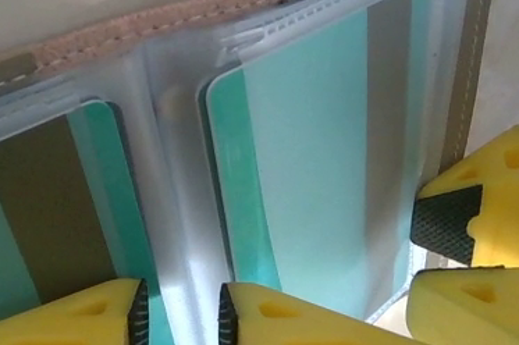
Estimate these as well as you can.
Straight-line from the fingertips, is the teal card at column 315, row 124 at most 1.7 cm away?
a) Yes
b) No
b
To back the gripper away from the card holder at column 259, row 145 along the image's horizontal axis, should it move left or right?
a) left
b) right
a
